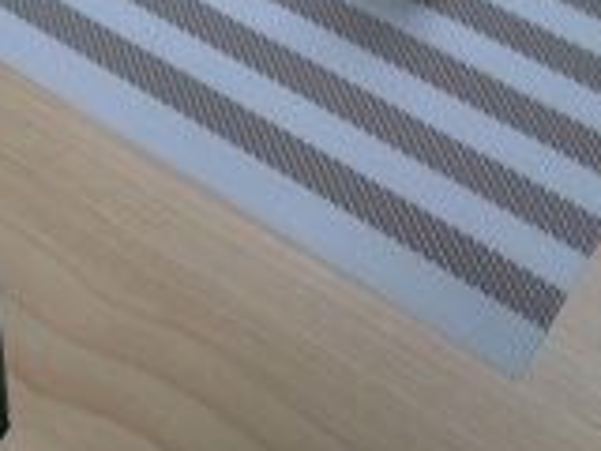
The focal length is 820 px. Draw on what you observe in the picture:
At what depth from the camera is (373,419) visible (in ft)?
0.63

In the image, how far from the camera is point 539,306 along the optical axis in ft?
0.67

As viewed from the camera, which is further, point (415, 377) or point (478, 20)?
point (478, 20)

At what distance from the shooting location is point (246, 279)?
20.6cm

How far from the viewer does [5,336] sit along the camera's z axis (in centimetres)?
20.0

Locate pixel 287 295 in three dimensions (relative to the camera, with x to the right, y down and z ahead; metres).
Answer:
(-0.004, 0.017, 0.204)

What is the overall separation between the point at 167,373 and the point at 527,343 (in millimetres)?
87

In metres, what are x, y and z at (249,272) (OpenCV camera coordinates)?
(-0.013, 0.012, 0.206)

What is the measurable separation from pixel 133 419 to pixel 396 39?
5.01 inches

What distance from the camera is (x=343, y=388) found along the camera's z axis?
7.67 inches

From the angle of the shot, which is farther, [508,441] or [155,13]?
[155,13]

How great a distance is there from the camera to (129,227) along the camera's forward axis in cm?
21.1

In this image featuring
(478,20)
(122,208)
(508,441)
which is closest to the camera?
(508,441)

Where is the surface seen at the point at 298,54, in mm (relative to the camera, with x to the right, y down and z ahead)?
(-1, -49, 233)

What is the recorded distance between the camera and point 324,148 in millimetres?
221

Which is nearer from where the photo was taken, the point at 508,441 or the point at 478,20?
the point at 508,441

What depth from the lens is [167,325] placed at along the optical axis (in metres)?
0.20

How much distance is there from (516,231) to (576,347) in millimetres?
32

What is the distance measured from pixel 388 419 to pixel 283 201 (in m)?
0.06

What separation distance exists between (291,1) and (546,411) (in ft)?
0.44

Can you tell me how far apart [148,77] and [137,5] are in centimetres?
2.6

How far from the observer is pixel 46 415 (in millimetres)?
191

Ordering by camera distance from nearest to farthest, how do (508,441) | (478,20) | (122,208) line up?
1. (508,441)
2. (122,208)
3. (478,20)
